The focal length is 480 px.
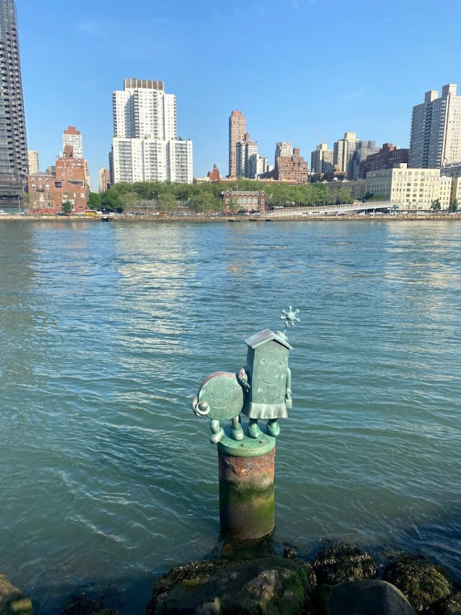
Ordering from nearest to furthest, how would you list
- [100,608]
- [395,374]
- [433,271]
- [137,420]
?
[100,608] < [137,420] < [395,374] < [433,271]

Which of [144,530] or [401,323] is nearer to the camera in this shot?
[144,530]

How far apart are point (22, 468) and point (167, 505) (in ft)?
8.27

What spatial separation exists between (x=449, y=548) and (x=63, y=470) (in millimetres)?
5323

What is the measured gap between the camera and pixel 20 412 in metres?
9.37

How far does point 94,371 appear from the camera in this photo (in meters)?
11.6

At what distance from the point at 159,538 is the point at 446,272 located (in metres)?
28.9

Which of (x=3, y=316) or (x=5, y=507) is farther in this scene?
(x=3, y=316)

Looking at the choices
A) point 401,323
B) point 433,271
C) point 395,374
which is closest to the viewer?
point 395,374

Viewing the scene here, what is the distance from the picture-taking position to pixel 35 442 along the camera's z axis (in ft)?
26.7

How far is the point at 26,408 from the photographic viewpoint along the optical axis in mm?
9543

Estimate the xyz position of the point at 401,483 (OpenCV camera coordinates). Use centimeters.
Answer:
(242, 249, 681)

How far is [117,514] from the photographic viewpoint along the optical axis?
6.21m

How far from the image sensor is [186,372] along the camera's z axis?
1141 cm

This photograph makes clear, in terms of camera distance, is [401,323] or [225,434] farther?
[401,323]

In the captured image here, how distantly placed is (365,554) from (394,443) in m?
3.11

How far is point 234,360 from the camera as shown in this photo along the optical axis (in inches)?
488

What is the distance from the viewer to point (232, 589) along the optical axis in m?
4.22

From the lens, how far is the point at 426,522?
19.5 ft

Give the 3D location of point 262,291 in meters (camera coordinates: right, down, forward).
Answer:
(1.60, -0.83, 24.45)

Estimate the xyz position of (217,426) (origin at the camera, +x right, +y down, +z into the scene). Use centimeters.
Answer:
(-13, 124, 503)

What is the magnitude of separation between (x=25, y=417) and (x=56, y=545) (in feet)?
13.1

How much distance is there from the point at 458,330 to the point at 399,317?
2418mm
